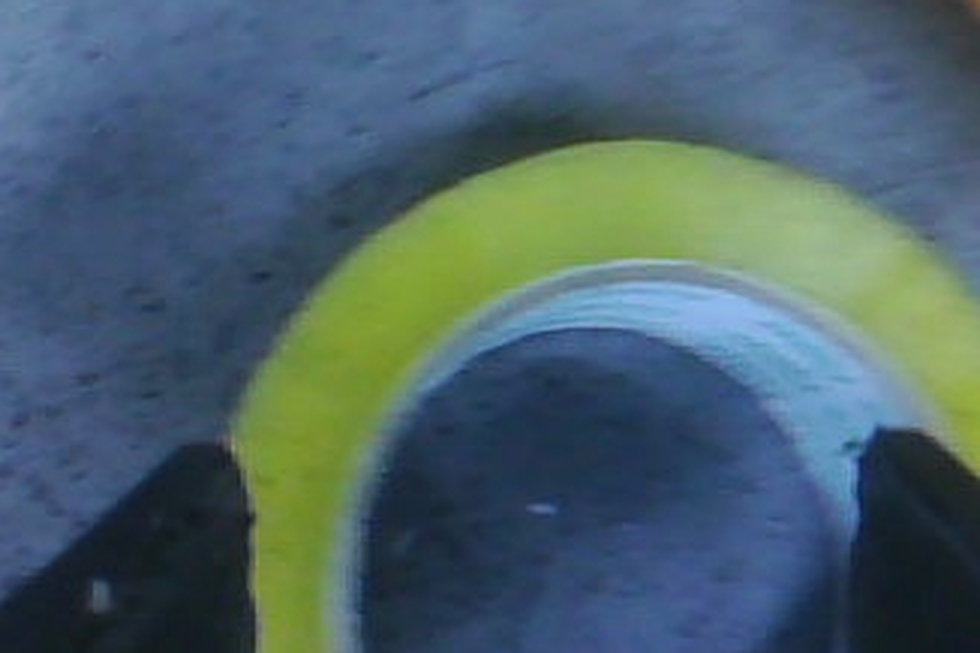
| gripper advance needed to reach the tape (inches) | 2.7 |
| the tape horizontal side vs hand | right |
